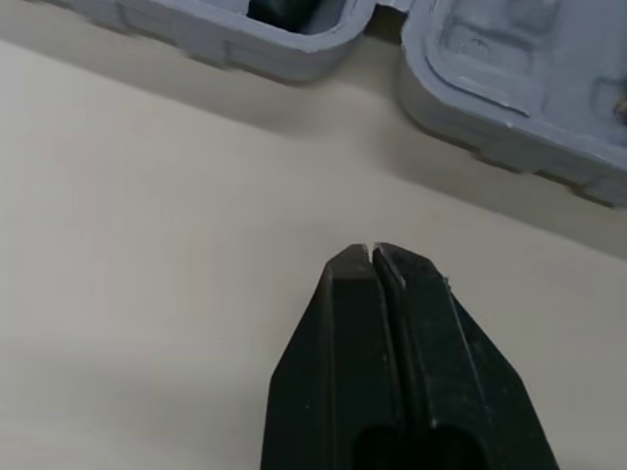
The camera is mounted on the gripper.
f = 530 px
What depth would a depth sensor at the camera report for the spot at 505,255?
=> 0.125 metres
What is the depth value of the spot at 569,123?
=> 0.129 metres
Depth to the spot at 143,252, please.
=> 0.117 metres
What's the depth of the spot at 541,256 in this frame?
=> 0.126 metres
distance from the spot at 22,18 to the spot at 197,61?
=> 0.043 metres
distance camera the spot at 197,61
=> 0.128 metres
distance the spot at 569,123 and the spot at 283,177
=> 0.072 metres
